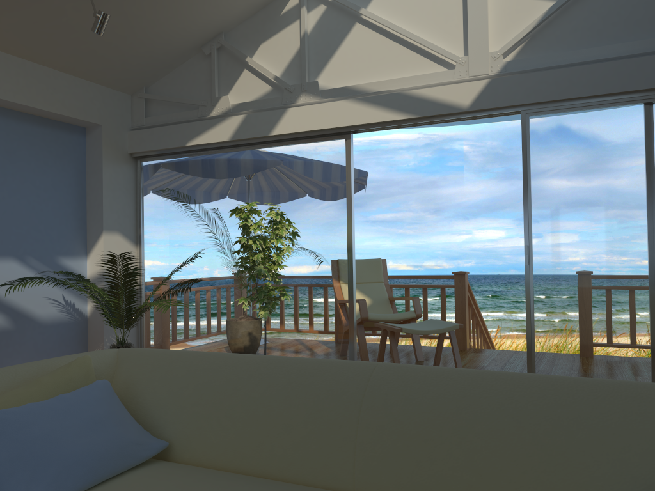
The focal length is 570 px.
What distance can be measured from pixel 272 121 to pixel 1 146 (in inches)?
81.9

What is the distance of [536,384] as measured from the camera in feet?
5.19

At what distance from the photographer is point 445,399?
162 centimetres

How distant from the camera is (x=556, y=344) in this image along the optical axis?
3.74 m

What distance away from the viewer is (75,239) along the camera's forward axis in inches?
195

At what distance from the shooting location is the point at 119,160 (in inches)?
204

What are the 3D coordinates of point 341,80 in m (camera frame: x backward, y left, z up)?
(-4.46, -0.11, 1.29)

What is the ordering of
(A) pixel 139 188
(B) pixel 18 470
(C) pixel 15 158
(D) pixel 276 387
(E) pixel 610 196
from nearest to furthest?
(B) pixel 18 470 → (D) pixel 276 387 → (E) pixel 610 196 → (C) pixel 15 158 → (A) pixel 139 188

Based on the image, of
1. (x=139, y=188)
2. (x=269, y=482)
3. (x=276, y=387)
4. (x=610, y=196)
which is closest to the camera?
(x=269, y=482)

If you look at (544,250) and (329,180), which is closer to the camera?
(544,250)

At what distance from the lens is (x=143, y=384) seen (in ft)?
6.75

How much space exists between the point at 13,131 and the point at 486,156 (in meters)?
8.00

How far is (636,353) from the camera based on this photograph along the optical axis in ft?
11.6

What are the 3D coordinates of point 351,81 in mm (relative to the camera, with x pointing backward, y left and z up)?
(-4417, -187, 1278)

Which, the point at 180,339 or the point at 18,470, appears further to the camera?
the point at 180,339

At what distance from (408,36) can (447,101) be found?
597mm

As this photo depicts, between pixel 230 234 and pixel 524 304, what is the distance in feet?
22.5

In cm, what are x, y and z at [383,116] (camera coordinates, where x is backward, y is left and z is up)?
(-420, -41, 96)

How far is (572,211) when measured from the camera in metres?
3.71

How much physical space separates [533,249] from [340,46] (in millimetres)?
2145

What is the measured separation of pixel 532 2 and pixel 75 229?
13.3 feet

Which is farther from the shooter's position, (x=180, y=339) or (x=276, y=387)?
(x=180, y=339)

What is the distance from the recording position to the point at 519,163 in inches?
399
